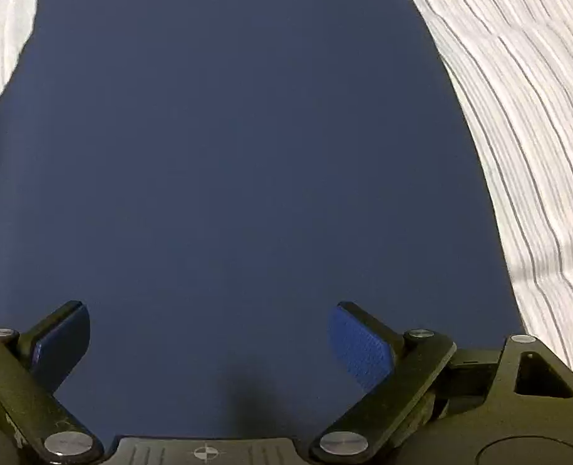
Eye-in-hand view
Quick one: depth of the spot at (527, 358)?
8.7 centimetres
Estimate the distance between the camera and the spot at (519, 458).
5.6 centimetres
If I'm looking through this camera, how far away is the spot at (507, 384)?
7.6 centimetres
Depth estimate for the spot at (469, 444), please.
6.1 centimetres
what is distance of the spot at (168, 460) to the camera
5.6 centimetres
From where this photo was taken, how far away is the spot at (186, 448)?
5.9 centimetres
What is the distance between the spot at (186, 448) and the spot at (467, 445), measured point to point?
4.1 centimetres
